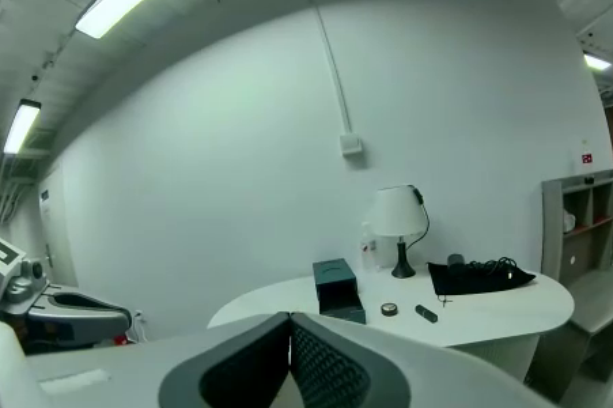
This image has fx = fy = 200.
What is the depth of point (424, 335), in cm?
41.2
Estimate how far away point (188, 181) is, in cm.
111.2
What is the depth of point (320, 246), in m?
0.956
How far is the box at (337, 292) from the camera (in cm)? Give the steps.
Physical span ≈ 14.3 cm
Edge pixels: (317, 297), (356, 289)
Apparent span = sqrt((356 - 317)^2 + (297 - 289)^2) = 40 px
Depth = focal length * physical span / apparent span = 200 * 14.3 / 40 = 71.5 cm
